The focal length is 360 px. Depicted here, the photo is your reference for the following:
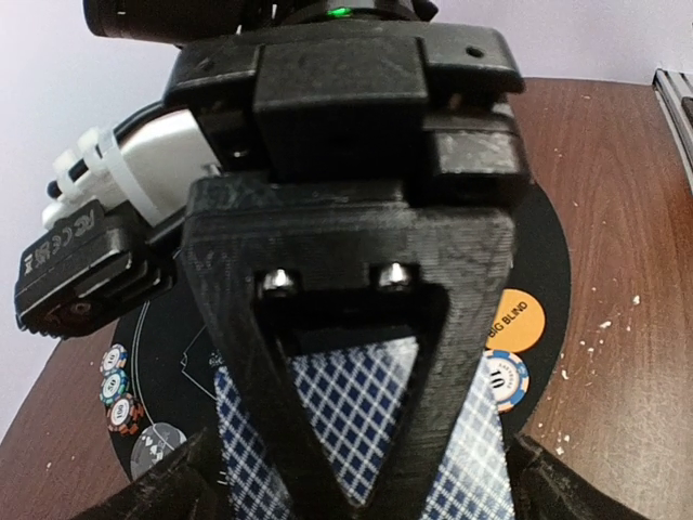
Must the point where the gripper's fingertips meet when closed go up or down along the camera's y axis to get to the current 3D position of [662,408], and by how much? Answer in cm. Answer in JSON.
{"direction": "down", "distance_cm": 2.8}

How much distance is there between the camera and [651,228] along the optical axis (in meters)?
0.23

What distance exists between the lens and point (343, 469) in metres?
0.07

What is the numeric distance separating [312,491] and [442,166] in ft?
0.21

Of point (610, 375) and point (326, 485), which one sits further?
point (610, 375)

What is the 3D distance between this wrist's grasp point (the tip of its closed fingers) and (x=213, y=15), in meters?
0.14

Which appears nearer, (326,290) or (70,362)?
(326,290)

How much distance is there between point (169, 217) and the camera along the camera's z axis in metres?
0.09

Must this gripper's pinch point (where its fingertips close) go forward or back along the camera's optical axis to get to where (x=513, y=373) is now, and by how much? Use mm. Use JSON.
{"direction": "forward", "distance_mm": 102}

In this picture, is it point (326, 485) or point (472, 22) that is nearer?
point (326, 485)

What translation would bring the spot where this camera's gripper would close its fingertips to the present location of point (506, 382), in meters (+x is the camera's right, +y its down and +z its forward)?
(0.086, 0.012, 0.100)

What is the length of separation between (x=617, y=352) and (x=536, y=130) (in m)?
0.28

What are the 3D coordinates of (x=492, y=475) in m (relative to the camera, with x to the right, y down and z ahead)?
(0.030, 0.046, 0.069)

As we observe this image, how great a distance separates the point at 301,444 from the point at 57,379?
49.7 centimetres

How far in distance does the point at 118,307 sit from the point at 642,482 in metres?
0.25

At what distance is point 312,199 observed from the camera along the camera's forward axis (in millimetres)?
66

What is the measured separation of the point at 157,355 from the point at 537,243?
0.36 metres

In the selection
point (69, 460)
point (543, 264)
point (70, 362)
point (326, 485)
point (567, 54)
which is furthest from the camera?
point (567, 54)

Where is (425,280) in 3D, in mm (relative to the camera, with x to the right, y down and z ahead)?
(12, 2, 65)

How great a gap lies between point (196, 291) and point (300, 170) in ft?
0.10

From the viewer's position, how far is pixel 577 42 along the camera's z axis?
406 mm

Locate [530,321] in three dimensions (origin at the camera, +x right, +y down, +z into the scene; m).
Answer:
(0.112, 0.033, 0.216)

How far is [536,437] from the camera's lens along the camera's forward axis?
17.4cm

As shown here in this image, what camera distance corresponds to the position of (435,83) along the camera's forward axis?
5.3 centimetres

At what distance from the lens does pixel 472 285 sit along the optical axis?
0.06 metres

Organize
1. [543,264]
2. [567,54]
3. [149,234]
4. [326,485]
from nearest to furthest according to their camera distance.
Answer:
[326,485]
[149,234]
[543,264]
[567,54]

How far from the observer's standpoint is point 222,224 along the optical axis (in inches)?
2.53
